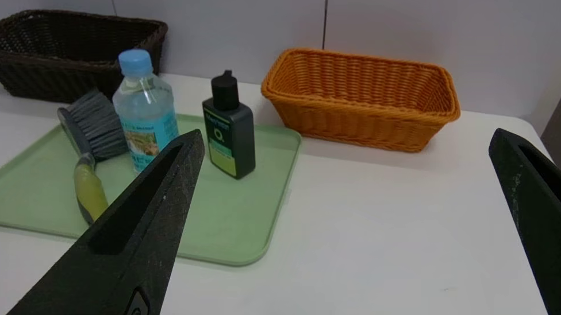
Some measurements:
Seen from the camera, the surface at (76, 90) lies at a depth of 649 mm.
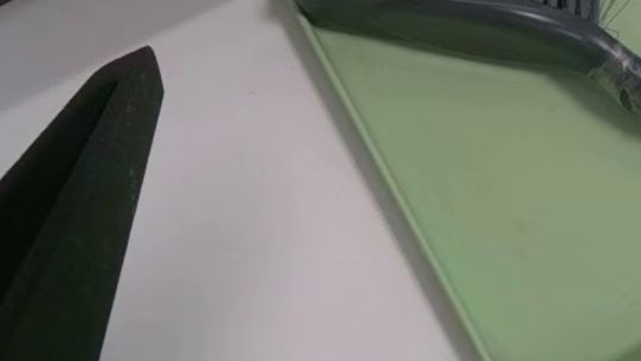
Seen from the camera, the surface at (85, 352) lies at a depth of 97 mm.
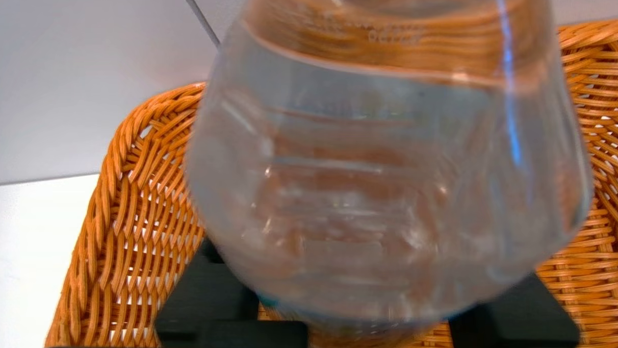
Seen from the camera, the surface at (198, 33) lies at a depth of 164 mm.
